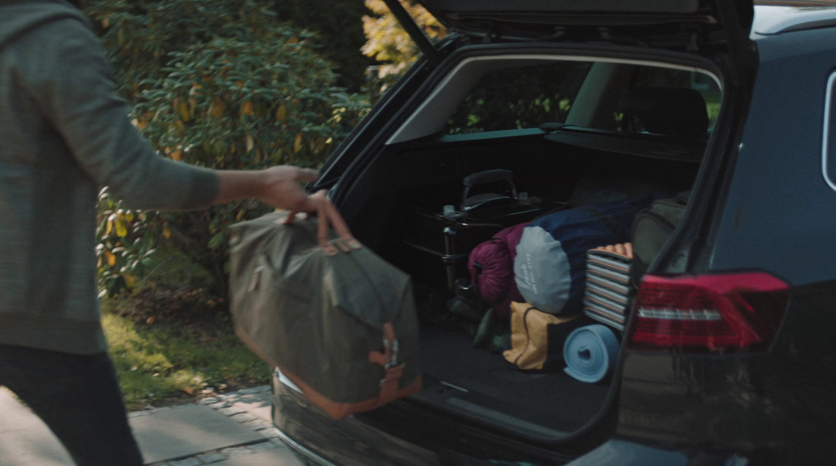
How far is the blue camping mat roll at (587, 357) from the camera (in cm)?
273.0
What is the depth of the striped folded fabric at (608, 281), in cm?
282.2
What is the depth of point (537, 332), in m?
2.908
